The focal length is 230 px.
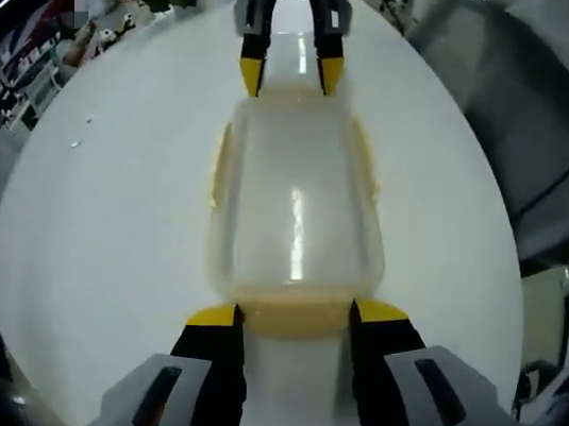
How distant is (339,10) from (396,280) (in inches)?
8.70

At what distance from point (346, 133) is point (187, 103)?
19.4 centimetres

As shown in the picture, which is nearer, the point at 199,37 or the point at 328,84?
the point at 328,84

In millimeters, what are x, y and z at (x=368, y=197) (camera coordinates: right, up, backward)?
(64, 12, -163)

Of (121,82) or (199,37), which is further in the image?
(199,37)

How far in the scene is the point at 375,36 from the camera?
0.297m

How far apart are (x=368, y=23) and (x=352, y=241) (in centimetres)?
47.9

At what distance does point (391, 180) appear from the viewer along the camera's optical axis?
0.174 metres

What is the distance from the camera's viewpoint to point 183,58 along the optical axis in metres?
0.301

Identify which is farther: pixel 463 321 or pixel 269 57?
pixel 269 57

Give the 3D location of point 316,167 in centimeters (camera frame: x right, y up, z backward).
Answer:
(2.5, 3.6, -17.6)

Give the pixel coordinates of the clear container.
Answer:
(295,214)

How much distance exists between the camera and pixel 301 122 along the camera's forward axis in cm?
19.7

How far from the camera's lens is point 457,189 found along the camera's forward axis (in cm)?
16.5

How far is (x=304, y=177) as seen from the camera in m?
0.172

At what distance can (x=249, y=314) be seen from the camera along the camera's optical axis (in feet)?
0.387

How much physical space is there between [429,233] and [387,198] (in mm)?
46

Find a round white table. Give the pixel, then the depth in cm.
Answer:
(109, 208), 18.6 cm

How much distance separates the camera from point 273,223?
15.6cm

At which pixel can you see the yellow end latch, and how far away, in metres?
(297, 317), 0.119 metres
